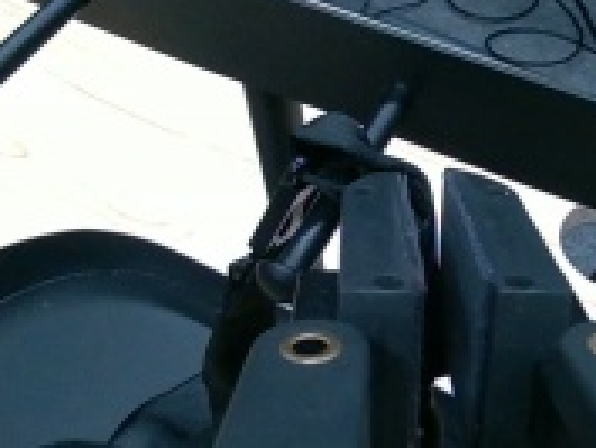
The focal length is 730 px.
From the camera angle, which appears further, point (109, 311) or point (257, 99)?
point (109, 311)

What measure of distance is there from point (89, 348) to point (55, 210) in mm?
81

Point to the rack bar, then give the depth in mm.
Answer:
(324, 42), 122 mm

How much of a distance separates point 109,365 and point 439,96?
0.22 m

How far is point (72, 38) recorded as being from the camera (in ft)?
1.42

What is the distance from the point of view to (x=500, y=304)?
73 millimetres

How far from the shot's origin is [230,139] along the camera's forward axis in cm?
37.3

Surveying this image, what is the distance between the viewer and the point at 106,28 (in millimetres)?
152

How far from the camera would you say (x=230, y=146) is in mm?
371

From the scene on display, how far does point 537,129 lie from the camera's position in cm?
11.2

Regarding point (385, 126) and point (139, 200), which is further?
point (139, 200)

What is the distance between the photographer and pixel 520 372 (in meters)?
0.07

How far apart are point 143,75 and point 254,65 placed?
286 mm

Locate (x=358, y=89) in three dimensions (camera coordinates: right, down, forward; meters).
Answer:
(0.010, -0.023, 0.122)

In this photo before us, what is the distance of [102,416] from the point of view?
289mm

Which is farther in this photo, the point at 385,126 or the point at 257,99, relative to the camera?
the point at 257,99

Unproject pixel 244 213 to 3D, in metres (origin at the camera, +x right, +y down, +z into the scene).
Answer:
(-0.024, -0.005, 0.345)
